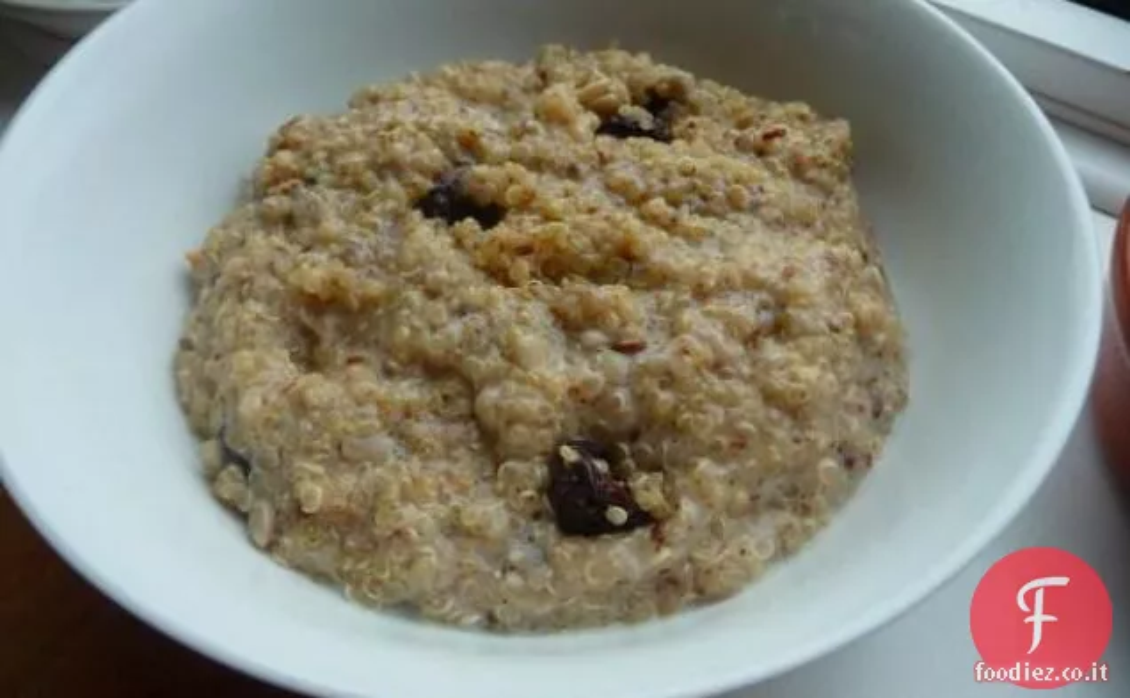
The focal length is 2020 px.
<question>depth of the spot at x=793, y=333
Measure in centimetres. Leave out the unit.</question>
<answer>31.2</answer>
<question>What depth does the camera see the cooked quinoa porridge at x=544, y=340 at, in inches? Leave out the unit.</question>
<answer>12.1</answer>
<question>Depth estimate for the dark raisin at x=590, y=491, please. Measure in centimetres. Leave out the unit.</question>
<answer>29.4</answer>
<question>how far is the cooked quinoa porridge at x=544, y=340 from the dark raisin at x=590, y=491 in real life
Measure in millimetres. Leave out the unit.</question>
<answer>27</answer>
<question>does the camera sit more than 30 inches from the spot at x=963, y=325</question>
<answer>No</answer>
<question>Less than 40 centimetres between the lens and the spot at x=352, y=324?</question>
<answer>Yes</answer>
